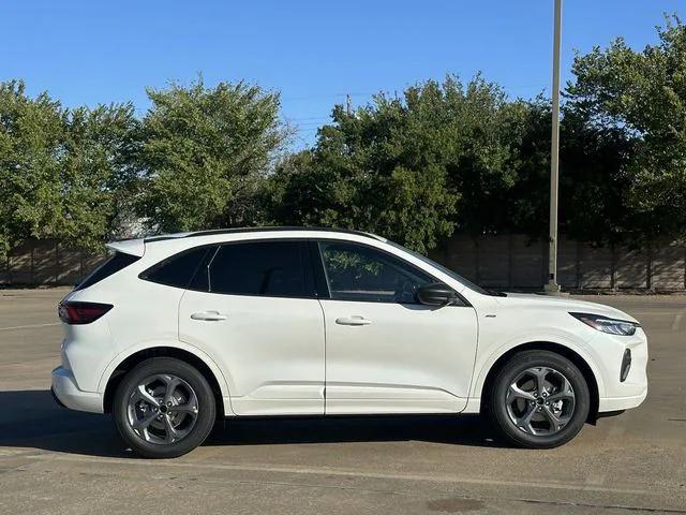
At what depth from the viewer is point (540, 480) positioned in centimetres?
557

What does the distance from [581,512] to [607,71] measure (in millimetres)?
25173

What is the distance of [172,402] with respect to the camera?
20.3 feet

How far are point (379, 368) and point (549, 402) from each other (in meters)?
1.44

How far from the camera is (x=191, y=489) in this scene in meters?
5.46

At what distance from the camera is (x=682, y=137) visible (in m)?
24.1

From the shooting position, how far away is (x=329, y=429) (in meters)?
7.32

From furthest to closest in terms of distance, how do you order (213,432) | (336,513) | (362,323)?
(213,432) > (362,323) > (336,513)

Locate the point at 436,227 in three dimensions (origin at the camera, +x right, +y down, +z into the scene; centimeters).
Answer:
(359, -113, 2897)

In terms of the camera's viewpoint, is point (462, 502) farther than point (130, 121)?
No

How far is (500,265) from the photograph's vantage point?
31.1 meters

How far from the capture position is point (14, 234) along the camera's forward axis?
32.3 meters

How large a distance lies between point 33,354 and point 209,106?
70.7ft

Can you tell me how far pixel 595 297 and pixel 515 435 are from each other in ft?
72.4

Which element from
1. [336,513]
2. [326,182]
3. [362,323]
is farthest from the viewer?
[326,182]

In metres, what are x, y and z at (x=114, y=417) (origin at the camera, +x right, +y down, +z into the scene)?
(-1.88, 1.32, 6.21)

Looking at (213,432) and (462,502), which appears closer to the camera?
(462,502)

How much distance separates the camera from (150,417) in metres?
6.18

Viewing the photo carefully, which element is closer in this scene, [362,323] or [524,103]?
[362,323]

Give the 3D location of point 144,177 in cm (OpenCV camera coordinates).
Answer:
(-872, -350, 3316)

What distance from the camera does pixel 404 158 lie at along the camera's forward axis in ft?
95.2

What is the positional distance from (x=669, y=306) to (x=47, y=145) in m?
25.0

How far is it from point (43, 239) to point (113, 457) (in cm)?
3128
